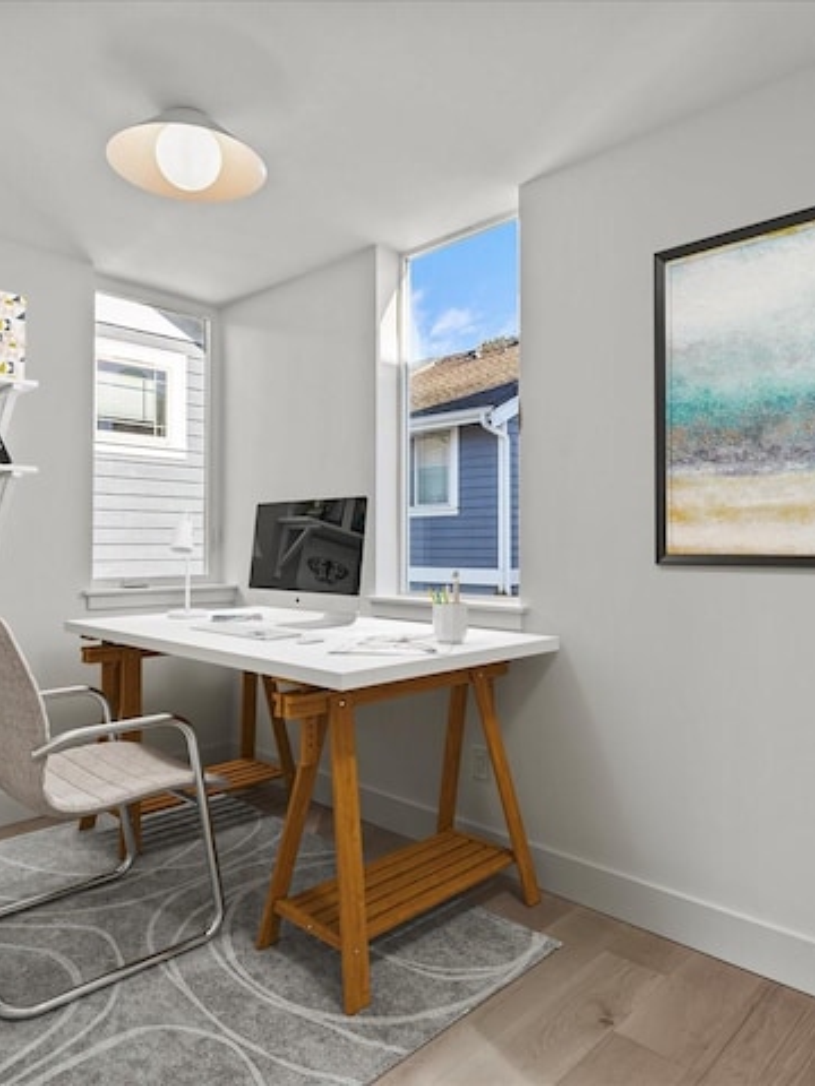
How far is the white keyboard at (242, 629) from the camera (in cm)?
246.3
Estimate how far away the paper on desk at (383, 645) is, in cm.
215.4
